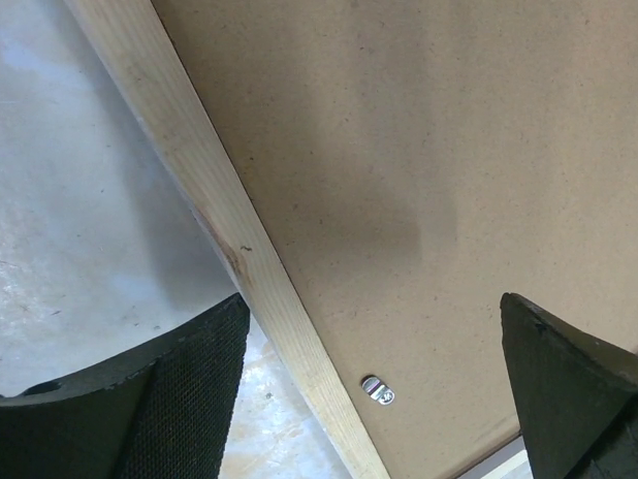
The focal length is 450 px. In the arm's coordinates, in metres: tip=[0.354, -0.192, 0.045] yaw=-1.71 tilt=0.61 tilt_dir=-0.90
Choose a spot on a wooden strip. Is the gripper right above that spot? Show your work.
Wooden strip: pixel (121, 25)
Where the gripper would land: (350, 276)
Gap right in the image ≈ -0.058 m
Gap up in the image ≈ 0.085 m
Image right, in the arm's axes = (cos(yaw), sin(yaw)) = (cos(-1.71), sin(-1.71)) = (-0.139, -0.990)
Image up, in the arm's axes = (-sin(yaw), cos(yaw)) = (0.990, -0.139)
Move = gap right · image right + gap up · image up = -0.058 · (-0.139, -0.990) + 0.085 · (0.990, -0.139) = (0.092, 0.046) m
New position = tip + move = (0.354, -0.192) + (0.092, 0.046) = (0.446, -0.146) m
Length of the move = √(0.092² + 0.046²) = 0.103 m
Lined up (within 0.02 m)? 0.103 ≥ 0.02, so no
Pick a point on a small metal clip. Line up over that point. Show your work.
Small metal clip: pixel (376, 387)
Where the gripper would land: (350, 276)
Gap right in the image ≈ 0.013 m
Gap up in the image ≈ -0.062 m
Image right, in the arm's axes = (cos(yaw), sin(yaw)) = (cos(-1.71), sin(-1.71)) = (-0.139, -0.990)
Image up, in the arm's axes = (-sin(yaw), cos(yaw)) = (0.990, -0.139)
Move = gap right · image right + gap up · image up = 0.013 · (-0.139, -0.990) + (-0.062) · (0.990, -0.139) = (-0.063, -0.004) m
New position = tip + move = (0.354, -0.192) + (-0.063, -0.004) = (0.291, -0.196) m
Length of the move = √((-0.063)² + (-0.004)²) = 0.063 m
Already lined up (within 0.02 m)? 0.063 ≥ 0.02, so no
